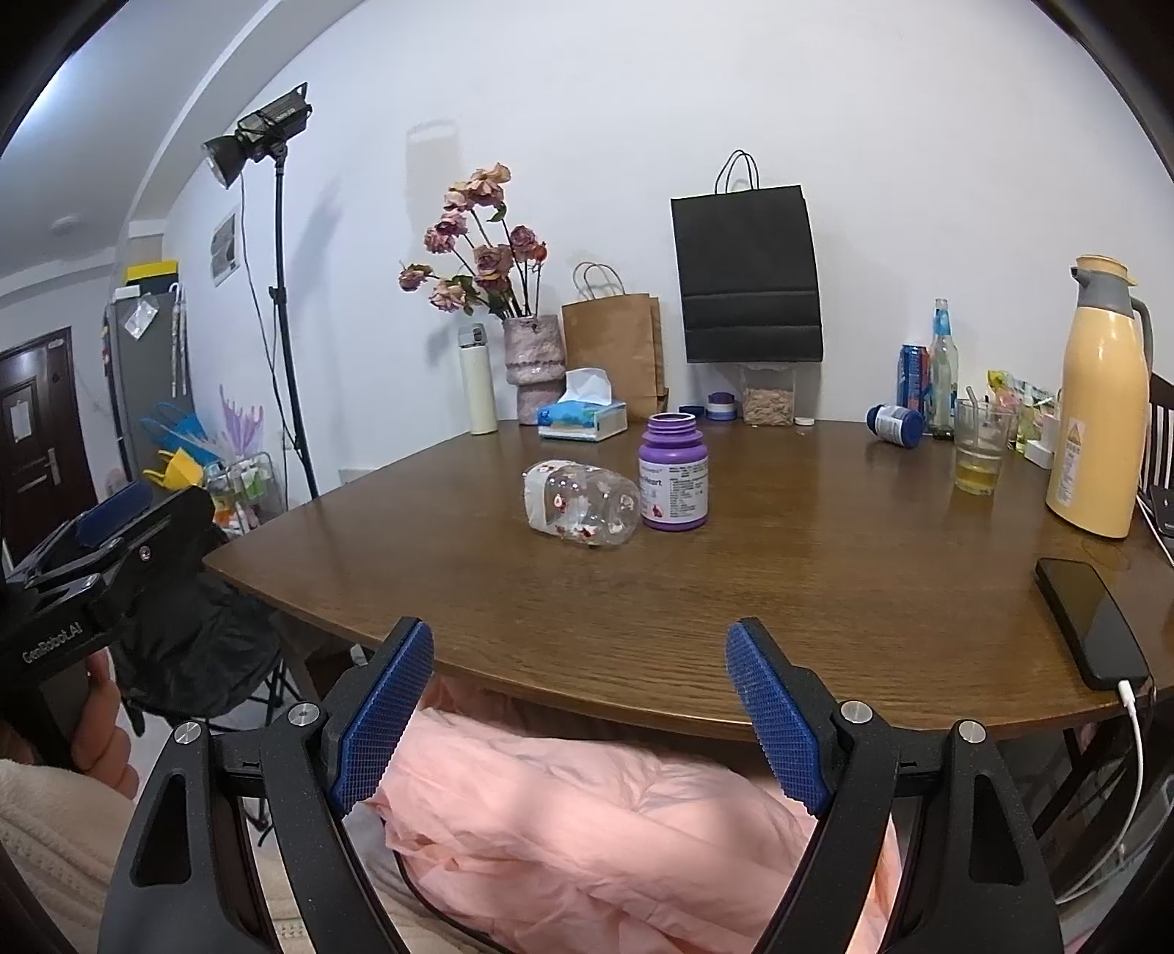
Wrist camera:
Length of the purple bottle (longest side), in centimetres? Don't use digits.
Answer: Ten centimetres
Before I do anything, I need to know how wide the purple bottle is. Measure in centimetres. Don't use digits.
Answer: Six centimetres
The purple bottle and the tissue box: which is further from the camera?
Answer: The tissue box
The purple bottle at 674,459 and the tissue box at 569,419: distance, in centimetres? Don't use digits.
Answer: Forty-two centimetres
